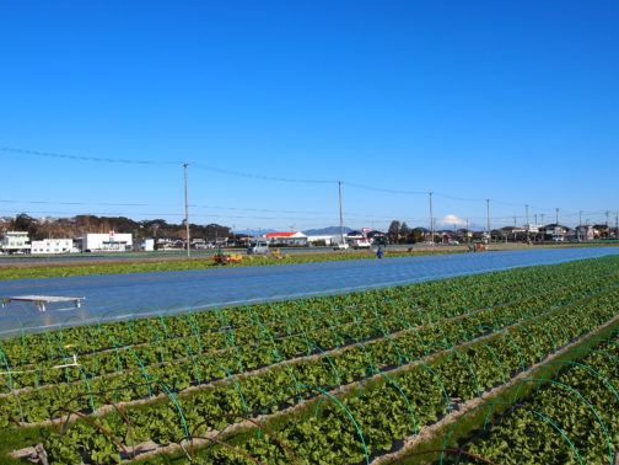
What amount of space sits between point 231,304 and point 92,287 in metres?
11.9

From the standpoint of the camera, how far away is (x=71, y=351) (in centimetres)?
1542

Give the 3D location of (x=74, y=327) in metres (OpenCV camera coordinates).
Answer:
(-7.78, 3.16, 18.63)

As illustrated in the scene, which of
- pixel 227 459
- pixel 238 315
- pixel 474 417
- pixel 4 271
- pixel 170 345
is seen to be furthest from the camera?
pixel 4 271

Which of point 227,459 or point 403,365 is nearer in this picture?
point 227,459

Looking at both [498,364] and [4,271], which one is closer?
[498,364]

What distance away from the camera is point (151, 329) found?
58.7 ft

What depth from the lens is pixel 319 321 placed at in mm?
19154

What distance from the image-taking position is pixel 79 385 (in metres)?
11.7

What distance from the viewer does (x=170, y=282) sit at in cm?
3508

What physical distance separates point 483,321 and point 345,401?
1019 cm

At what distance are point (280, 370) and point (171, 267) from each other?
3853 centimetres

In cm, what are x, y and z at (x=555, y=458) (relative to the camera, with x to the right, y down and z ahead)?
(351, 321, 779)

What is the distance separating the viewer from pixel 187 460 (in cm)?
831

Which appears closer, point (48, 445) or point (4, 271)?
point (48, 445)

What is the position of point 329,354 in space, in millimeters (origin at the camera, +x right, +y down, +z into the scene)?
(534, 3174, 14330)

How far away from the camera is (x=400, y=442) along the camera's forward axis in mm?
9090

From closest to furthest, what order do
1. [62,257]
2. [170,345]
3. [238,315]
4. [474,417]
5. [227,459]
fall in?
[227,459]
[474,417]
[170,345]
[238,315]
[62,257]

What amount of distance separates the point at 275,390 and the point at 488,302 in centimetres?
1498

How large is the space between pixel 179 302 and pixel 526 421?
18.5m

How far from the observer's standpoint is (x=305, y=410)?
1061cm

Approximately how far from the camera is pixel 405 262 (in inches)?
2052

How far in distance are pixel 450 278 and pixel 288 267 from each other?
1783cm
